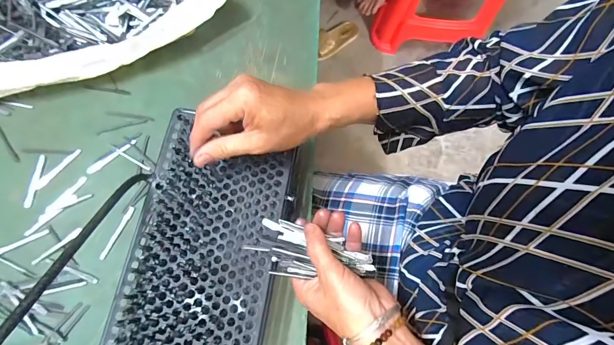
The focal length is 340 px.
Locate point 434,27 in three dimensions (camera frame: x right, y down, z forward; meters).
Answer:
(0.416, -0.474, 1.119)

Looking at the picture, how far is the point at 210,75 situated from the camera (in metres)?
0.489

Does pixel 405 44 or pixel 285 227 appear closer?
pixel 285 227

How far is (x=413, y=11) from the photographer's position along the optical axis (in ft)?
3.575

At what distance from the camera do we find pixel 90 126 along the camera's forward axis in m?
0.460

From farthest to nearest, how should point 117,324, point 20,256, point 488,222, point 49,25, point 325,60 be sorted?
1. point 325,60
2. point 49,25
3. point 20,256
4. point 117,324
5. point 488,222

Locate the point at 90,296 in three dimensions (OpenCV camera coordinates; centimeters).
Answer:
(-24.9, 14.3, 39.3)

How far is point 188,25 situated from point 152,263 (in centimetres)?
31.1

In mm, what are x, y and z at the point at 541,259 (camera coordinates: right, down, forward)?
(153, 57, 223)

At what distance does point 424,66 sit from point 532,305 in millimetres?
228

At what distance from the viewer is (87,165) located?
44.0cm

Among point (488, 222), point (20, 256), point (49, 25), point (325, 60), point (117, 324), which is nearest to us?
point (488, 222)

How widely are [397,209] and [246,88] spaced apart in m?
0.271

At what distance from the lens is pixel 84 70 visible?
1.469 ft

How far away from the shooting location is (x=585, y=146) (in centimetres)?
21.7

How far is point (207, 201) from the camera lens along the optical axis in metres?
0.357

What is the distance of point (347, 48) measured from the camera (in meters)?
1.213

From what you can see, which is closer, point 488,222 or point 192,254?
point 488,222

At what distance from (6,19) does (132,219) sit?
1.056ft

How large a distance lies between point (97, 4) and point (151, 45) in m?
0.109

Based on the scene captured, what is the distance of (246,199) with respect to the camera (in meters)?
0.361

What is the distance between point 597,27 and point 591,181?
114 mm

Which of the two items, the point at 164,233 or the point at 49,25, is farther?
the point at 49,25
